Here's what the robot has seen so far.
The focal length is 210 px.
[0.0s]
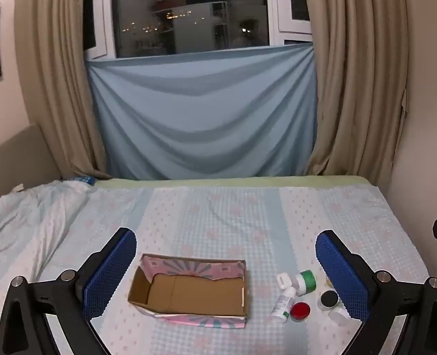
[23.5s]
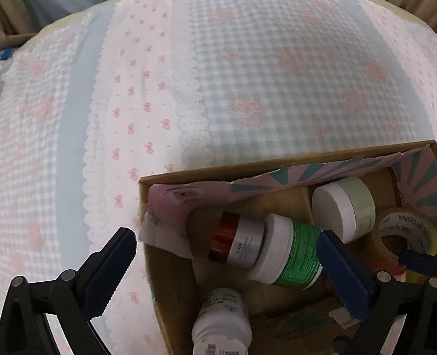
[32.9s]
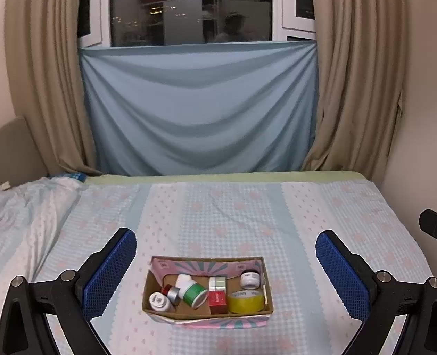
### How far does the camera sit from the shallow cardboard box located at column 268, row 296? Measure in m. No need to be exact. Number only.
0.45

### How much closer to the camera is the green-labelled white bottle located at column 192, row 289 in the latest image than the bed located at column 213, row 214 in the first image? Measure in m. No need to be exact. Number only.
0.37

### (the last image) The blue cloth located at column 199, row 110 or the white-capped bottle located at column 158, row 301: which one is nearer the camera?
white-capped bottle

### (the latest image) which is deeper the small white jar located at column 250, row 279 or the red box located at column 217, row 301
small white jar

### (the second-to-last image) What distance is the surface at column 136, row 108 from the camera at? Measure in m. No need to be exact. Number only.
0.25

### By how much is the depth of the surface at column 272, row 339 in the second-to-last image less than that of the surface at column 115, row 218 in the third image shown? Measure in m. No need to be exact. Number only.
0.62

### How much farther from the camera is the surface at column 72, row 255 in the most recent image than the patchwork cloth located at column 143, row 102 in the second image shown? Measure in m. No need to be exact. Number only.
0.36

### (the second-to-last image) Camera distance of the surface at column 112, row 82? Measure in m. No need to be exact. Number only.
0.26

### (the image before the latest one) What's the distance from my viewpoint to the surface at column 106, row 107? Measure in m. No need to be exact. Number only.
0.25

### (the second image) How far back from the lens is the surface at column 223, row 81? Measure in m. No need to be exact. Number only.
0.26

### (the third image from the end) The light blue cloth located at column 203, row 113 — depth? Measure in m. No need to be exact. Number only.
1.06

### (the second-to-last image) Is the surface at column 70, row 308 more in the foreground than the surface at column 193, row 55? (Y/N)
Y.

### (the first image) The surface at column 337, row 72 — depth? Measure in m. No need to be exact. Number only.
0.70

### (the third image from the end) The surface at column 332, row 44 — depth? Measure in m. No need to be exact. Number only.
0.65

